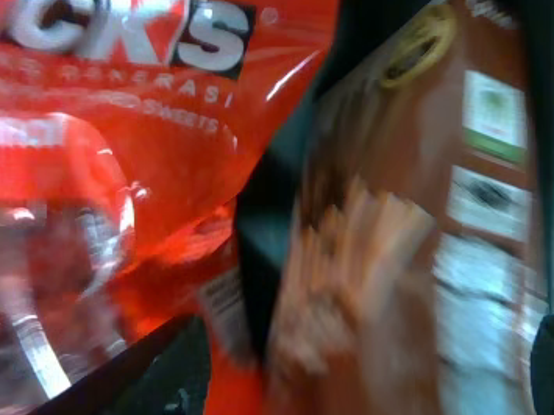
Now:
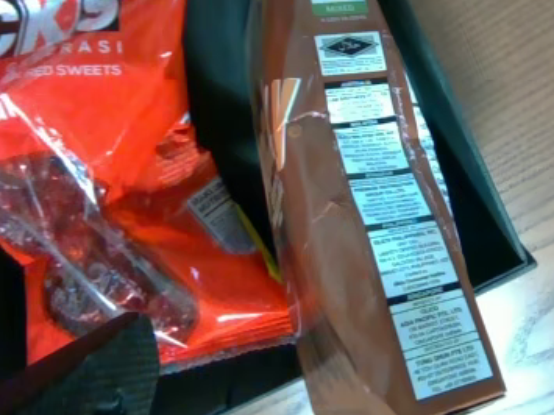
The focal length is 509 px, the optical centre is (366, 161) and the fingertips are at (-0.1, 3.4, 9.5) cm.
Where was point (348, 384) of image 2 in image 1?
out of view
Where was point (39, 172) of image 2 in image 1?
[55, 224]
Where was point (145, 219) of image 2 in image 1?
[147, 304]
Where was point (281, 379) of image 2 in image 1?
out of view
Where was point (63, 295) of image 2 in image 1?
out of view
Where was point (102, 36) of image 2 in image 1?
[213, 81]
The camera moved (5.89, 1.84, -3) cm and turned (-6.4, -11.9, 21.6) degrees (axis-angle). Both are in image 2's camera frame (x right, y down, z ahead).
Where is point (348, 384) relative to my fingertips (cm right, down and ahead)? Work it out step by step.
In image 1: out of view, so can't triangulate
Estimated depth ≈ 11.9 cm
Right of the camera = (x - centre x) * depth / focal length = (348 - 366) * 11.9 / 509 = -0.4 cm
Down from the camera = (y - centre y) * depth / focal length = (384 - 161) * 11.9 / 509 = 5.2 cm
Offset = (right, down, depth) - fingertips = (-0.4, 5.2, 11.9) - (-0.1, 3.4, 9.5) = (-0.3, 1.8, 2.4) cm
Is that point where the fingertips would close? no
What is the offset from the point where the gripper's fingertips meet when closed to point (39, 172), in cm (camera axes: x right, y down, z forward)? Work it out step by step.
In image 1: (55, 224)
Lens distortion: small
Corrected for the turn = (55, 224) rotated by (6.4, 11.9, -21.6) degrees = (216, 245)
Disparity in x = 216 - 39 = 177 px
Pixels from centre = 216 - 366 = -150 px
Depth = (focal length * move right - pixels from centre * move ahead) / disparity = (509 * 5.89 - (-150) * (-3)) / 177 = (2998.01 - 450) / 177 = 2548.01 / 177 = 14.4 cm
Right of the camera = (x - centre x) * depth / focal length = (39 - 366) * 14.4 / 509 = -9.3 cm
Down from the camera = (y - centre y) * depth / focal length = (172 - 161) * 14.4 / 509 = 0.3 cm
Offset = (right, down, depth) - fingertips = (-9.3, 0.3, 14.4) - (-0.1, 3.4, 9.5) = (-9.2, -3.1, 4.9) cm
Is that point where the fingertips would close? no
